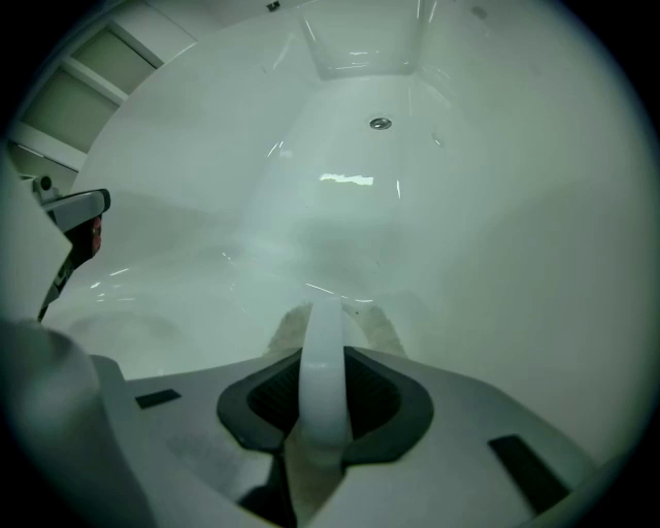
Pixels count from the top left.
The camera depth at the point at (369, 229) is 12 in.
The distance separating the point at (333, 166) and the point at (369, 229) is roughly 8 in.
Compared with the point at (387, 198), the point at (333, 166) is farther from the lens by 2 in.
The z-distance from the camera to the point at (197, 213) is 13 in.
Going straight from the point at (202, 227) to the point at (226, 138) covers 11 in.
Of the two, the point at (433, 260) and the point at (202, 227), the farther is the point at (202, 227).
In this image, the depth of the point at (226, 138) is roughly 13 in.
